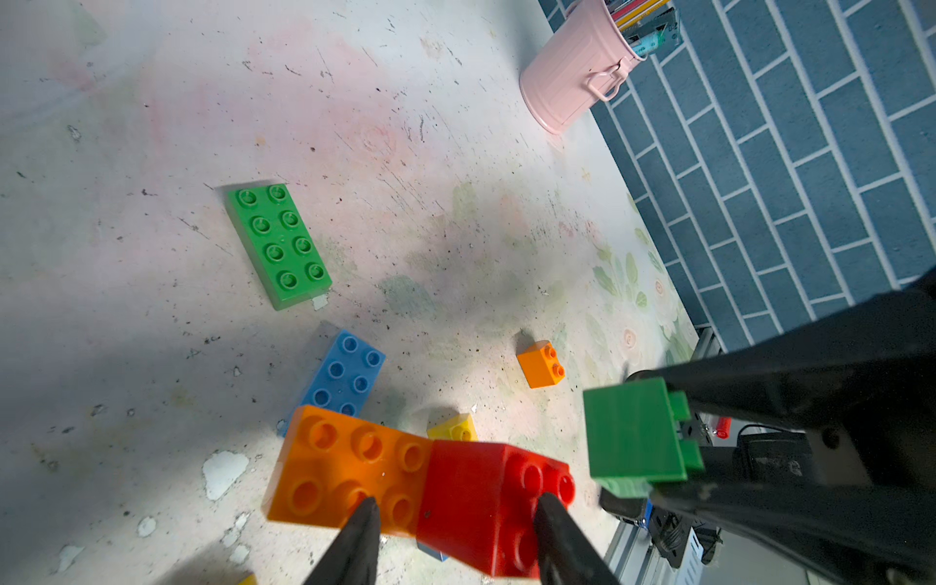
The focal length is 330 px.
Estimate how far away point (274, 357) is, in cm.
18.9
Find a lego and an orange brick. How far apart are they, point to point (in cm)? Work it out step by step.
Lego: at (261, 208), depth ≈ 18.7 cm
Orange brick: at (346, 459), depth ≈ 10.4 cm
Gap in the image plane ≈ 12.6 cm
Depth gap = 18.7 - 10.4 = 8.3 cm
Total distance = sqrt(gap in the image plane^2 + depth gap^2) = sqrt(12.6^2 + 8.3^2) = 15.1 cm
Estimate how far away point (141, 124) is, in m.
0.181
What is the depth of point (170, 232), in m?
0.176
